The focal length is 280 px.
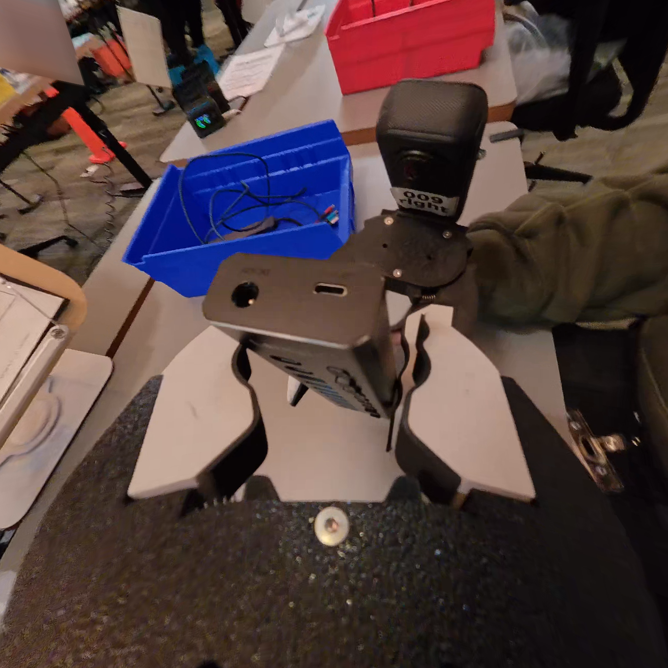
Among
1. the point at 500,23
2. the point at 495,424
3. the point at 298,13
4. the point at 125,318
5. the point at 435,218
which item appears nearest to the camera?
the point at 495,424

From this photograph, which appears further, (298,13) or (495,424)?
(298,13)

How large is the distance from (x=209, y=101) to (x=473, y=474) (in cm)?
85.9

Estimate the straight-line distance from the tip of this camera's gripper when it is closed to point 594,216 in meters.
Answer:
0.233

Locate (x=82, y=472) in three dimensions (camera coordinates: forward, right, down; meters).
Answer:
(0.061, -0.054, 0.030)

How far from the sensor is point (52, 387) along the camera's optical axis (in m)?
0.429

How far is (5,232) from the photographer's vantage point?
2468mm

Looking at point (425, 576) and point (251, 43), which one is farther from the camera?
point (251, 43)

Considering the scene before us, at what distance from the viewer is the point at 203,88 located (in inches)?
25.50

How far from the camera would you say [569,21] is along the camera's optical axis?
25.04 inches

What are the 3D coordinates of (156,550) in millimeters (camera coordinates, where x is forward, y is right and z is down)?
(46, -29, 36)

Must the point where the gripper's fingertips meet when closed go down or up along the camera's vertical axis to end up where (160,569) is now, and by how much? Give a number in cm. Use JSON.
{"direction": "down", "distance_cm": 4.7}

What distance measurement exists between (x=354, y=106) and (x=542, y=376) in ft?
1.995

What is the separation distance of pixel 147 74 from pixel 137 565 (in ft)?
12.072

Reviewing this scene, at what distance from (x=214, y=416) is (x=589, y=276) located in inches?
11.29

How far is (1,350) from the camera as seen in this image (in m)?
0.297

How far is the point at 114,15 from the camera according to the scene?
9.515 feet

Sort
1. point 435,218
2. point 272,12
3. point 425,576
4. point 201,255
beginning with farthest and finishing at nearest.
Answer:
point 272,12 → point 201,255 → point 435,218 → point 425,576

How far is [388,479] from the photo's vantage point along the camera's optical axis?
26.4 centimetres

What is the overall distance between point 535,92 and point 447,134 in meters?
0.929

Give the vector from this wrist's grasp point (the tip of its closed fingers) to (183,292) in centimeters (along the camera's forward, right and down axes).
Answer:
(29.5, -23.5, -5.4)

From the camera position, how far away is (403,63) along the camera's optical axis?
535 mm

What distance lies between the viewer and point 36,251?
75.66 inches

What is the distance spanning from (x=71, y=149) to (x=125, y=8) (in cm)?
152.0

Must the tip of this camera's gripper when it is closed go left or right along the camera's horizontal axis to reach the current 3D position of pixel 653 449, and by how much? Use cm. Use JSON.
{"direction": "right", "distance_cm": 26.6}

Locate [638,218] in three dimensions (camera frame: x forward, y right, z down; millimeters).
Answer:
(216, 235, -89)

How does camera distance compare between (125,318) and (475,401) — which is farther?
(125,318)
